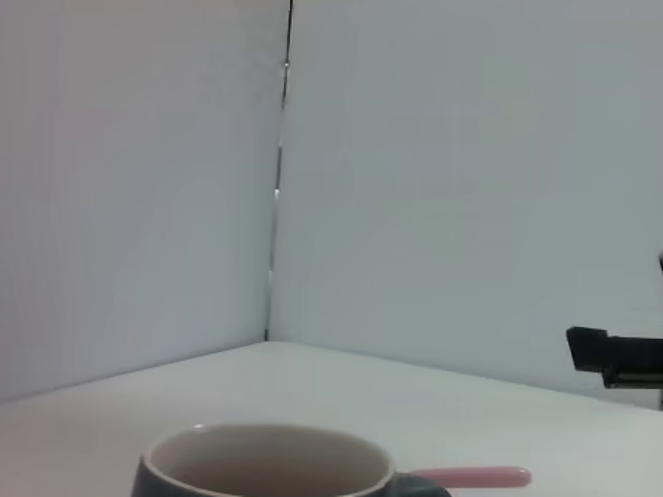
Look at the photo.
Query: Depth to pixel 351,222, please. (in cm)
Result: 90.7 centimeters
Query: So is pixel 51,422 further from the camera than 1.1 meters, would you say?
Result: no
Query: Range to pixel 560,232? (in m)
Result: 0.821 meters
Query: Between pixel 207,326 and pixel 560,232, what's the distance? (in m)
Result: 0.337 meters
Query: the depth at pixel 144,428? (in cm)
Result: 61.0 centimeters
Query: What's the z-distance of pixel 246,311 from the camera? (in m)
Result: 0.901 meters
